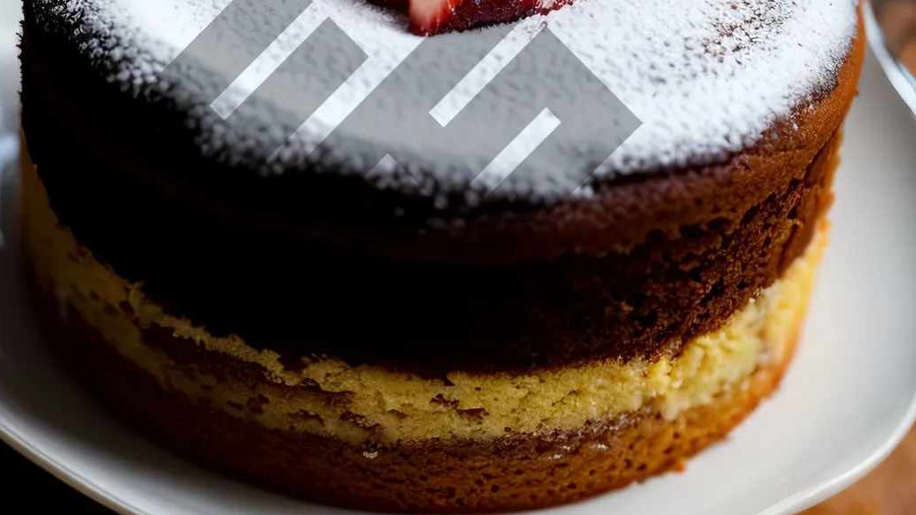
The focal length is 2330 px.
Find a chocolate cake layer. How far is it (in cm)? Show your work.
Location: (415, 253)
Endpoints: (57, 213), (785, 263)
Size in the image = sqrt((785 - 57)**2 + (263 - 213)**2) = 730 px
True size ~ 15.1 cm
Depth = focal length * true size / size in the image = 2330 * 15.1 / 730 = 48.2 cm
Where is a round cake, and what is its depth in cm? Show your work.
Location: (431, 167)
Endpoints: (27, 173), (835, 161)
Size in the image = sqrt((835 - 27)**2 + (173 - 161)**2) = 808 px
True size ~ 17.2 cm
Depth = focal length * true size / size in the image = 2330 * 17.2 / 808 = 49.6 cm
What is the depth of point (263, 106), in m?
0.47
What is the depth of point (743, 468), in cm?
51.5
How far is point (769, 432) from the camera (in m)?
0.52
